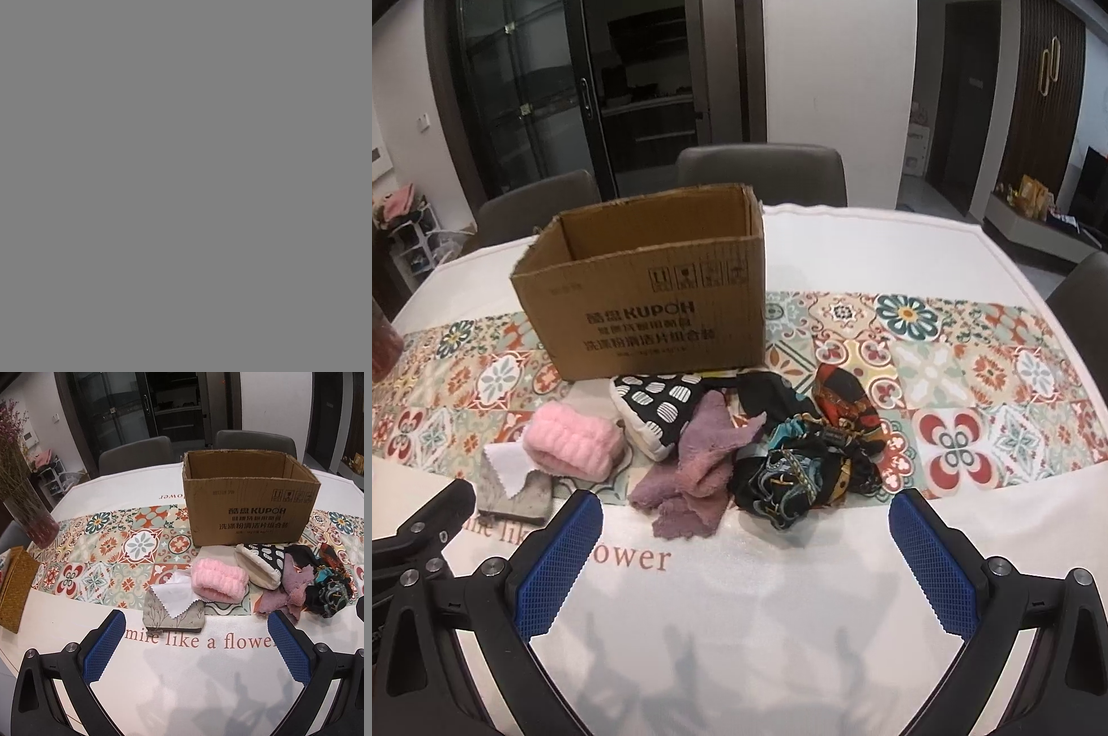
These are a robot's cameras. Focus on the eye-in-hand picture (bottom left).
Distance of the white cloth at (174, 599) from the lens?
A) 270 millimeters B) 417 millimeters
A

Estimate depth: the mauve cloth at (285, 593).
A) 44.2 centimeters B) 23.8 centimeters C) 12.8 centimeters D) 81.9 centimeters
B

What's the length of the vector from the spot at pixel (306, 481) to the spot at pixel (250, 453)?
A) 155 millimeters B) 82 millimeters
A

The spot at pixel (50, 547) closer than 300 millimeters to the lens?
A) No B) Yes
A

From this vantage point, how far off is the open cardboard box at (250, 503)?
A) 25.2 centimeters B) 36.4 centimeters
A

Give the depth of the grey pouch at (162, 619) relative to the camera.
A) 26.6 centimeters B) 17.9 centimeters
A

